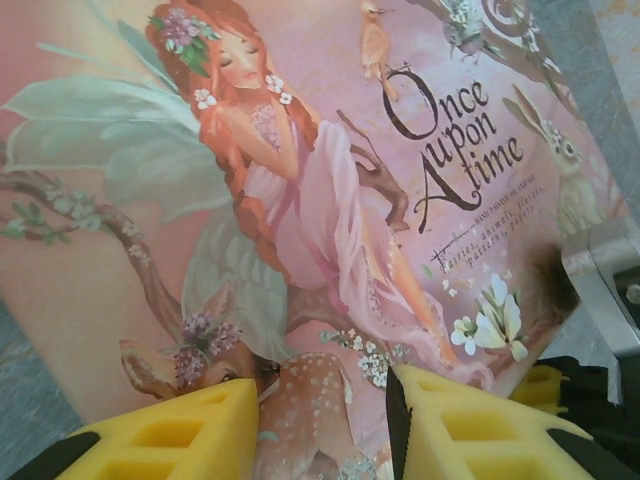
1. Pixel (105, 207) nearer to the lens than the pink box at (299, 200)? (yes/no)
Yes.
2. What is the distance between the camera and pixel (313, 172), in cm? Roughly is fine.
Approximately 12 centimetres.
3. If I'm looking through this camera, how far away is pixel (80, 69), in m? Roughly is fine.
The camera is 0.09 metres from pixel (80, 69).
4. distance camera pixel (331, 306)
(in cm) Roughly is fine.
I'd estimate 11 centimetres.
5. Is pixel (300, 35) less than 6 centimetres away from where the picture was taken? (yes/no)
No.
